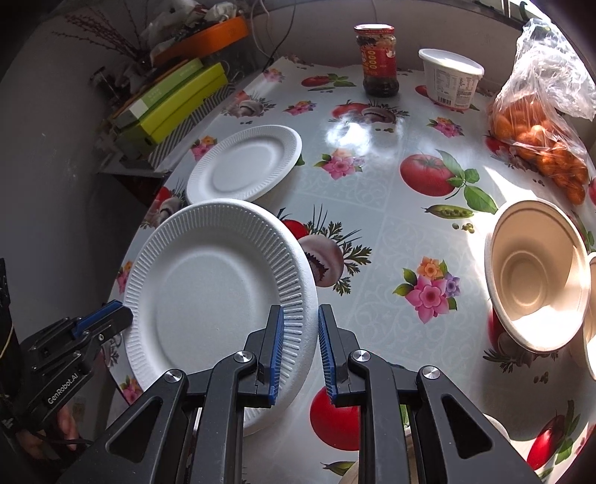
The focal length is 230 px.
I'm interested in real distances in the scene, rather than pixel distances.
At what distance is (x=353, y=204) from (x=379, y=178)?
4.6 cm

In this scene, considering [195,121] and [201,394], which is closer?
[201,394]

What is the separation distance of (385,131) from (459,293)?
0.23 metres

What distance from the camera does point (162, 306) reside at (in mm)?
158

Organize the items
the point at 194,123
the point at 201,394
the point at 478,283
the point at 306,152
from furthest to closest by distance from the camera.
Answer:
the point at 194,123
the point at 306,152
the point at 478,283
the point at 201,394

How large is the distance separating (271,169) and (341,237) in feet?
0.43

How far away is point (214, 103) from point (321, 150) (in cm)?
40.0

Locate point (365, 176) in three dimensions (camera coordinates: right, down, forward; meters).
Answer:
(0.076, -0.086, 0.239)

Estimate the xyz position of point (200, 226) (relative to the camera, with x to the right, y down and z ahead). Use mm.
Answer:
(-74, -20, 163)

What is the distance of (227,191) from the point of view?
28.1 cm

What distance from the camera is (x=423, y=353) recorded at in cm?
15.0

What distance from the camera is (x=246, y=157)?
30.6 centimetres

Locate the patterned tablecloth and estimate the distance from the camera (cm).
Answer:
(373,231), 20.8 cm

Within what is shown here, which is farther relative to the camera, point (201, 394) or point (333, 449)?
point (333, 449)

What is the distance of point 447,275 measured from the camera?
17.0 centimetres

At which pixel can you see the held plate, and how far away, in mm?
[209, 298], 150 mm

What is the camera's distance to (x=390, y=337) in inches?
6.44

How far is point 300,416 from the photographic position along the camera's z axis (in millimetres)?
153

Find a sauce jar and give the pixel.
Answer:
[376, 60]

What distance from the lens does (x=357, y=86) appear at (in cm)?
34.9

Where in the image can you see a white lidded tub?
[451,76]
